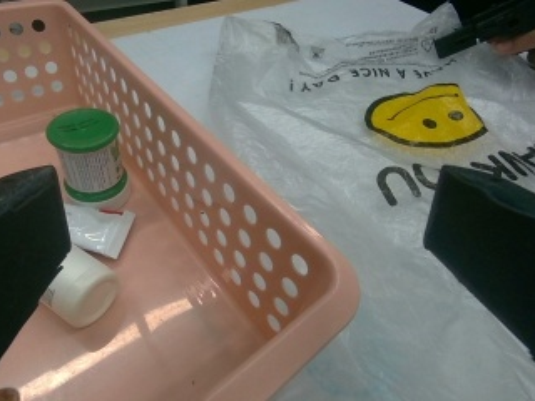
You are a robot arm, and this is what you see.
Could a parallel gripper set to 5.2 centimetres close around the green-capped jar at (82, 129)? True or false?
true
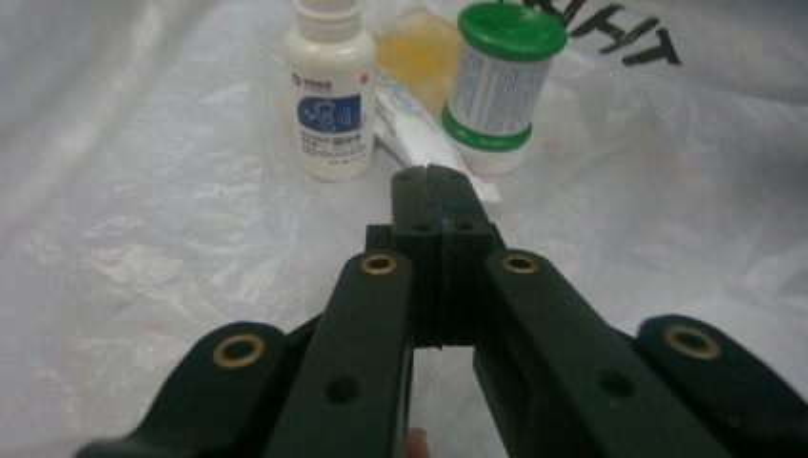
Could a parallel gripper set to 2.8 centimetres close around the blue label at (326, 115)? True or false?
true
